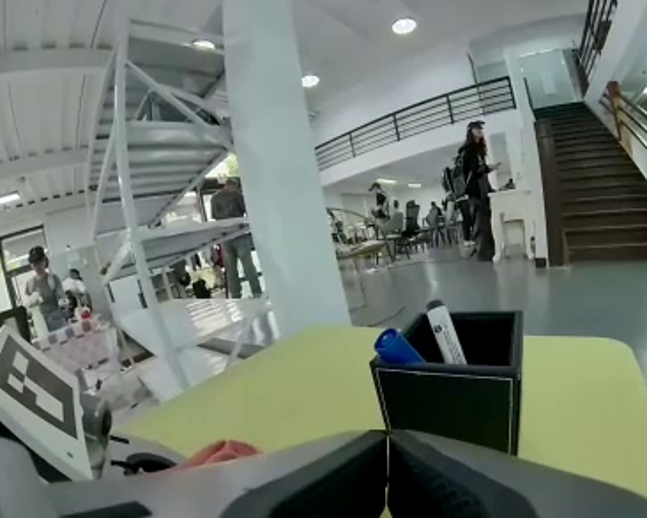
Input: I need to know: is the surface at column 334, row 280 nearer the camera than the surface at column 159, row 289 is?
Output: yep
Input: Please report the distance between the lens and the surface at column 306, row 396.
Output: around 33 centimetres
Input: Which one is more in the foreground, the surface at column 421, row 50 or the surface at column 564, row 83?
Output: the surface at column 564, row 83
